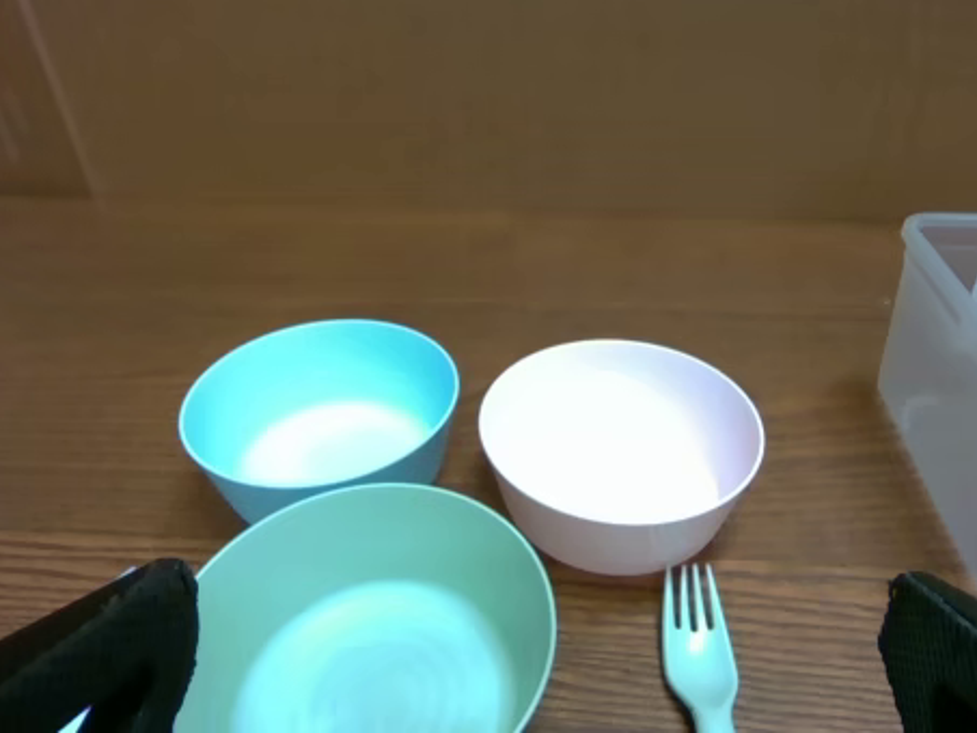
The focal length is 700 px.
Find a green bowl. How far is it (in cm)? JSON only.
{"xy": [378, 617], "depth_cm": 26.2}
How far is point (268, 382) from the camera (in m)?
0.35
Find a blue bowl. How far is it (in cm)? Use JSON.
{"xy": [315, 412], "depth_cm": 36.0}
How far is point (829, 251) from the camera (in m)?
0.54
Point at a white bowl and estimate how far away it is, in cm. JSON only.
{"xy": [622, 430], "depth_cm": 34.4}
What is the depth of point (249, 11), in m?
0.52
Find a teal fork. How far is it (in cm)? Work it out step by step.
Location: (699, 656)
Edges: (663, 648), (732, 648)
Apparent size = 732 - 663 = 69 px
Actual size ≈ 2.4 cm
Distance = focal length * actual size / apparent size = 700 * 2.4 / 69 = 24.3 cm
